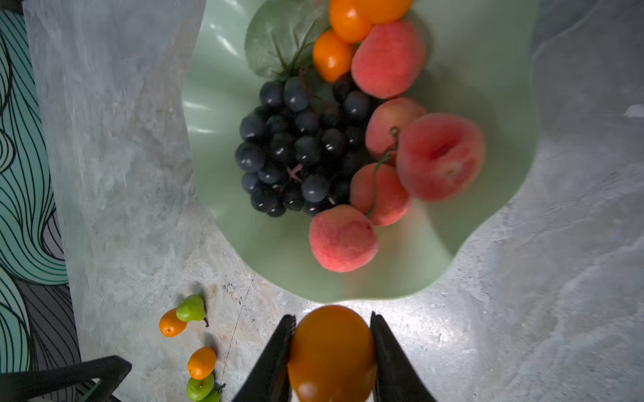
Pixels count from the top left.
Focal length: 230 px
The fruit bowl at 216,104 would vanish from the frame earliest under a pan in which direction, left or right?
right

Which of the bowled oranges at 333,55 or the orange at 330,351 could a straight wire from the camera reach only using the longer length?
the bowled oranges

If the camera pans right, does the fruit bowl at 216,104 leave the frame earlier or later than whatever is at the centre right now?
earlier

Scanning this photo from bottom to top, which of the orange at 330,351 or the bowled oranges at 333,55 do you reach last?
the bowled oranges

